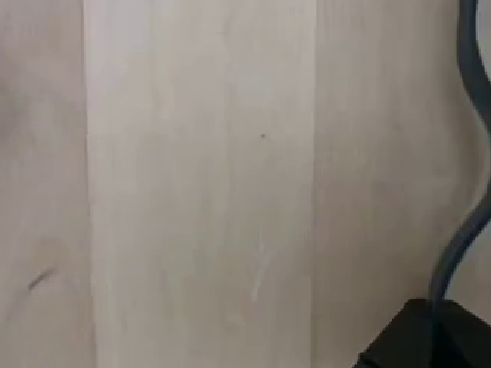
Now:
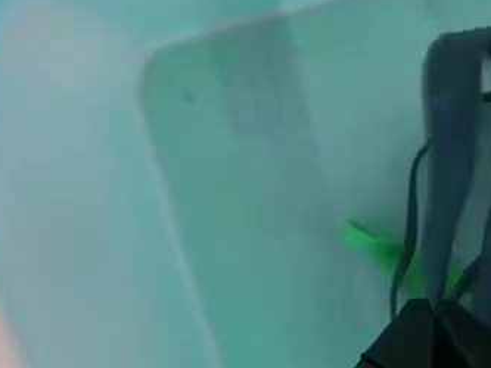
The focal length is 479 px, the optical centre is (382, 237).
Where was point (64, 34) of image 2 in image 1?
out of view
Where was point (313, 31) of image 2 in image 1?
out of view
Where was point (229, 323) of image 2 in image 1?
out of view
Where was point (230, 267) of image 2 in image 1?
out of view
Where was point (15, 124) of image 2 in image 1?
out of view
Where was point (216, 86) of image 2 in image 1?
out of view
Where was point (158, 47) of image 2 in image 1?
out of view
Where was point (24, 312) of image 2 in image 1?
out of view
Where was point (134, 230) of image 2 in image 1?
out of view
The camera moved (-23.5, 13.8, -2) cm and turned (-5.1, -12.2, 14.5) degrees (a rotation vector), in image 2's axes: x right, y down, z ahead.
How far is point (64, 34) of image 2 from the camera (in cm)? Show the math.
In image 1: out of view, so can't triangulate
Depth by eye ≈ 15.2 cm
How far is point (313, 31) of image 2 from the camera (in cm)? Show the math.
In image 1: out of view, so can't triangulate
Depth by eye ≈ 14.9 cm
